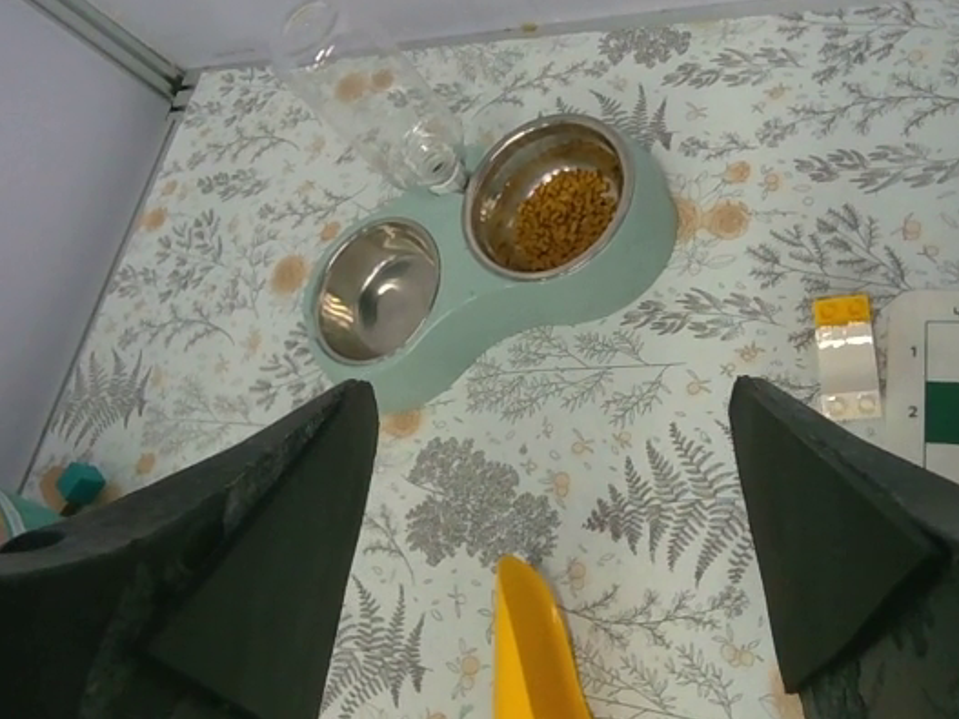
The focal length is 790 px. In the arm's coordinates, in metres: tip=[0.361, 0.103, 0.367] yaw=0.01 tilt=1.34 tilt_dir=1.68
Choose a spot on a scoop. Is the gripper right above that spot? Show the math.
Scoop: pixel (530, 659)
Where the gripper would land: (814, 577)
Error right in the image ≈ -0.154 m
Error up in the image ≈ -0.042 m
Image right, in the arm's axes = (cos(yaw), sin(yaw)) = (cos(0.01), sin(0.01)) = (1.000, 0.010)
Image up, in the arm's axes = (-sin(yaw), cos(yaw)) = (-0.010, 1.000)
Move = error right × image right + error up × image up = -0.154 × (1.000, 0.010) + (-0.042) × (-0.010, 1.000) = (-0.154, -0.044) m
Goal = tip + move = (0.361, 0.103) + (-0.154, -0.044) = (0.207, 0.059) m
Distance to move = √((-0.154)² + (-0.044)²) = 0.160 m
Lined up (within 0.02 m)? 0.160 ≥ 0.02, so no
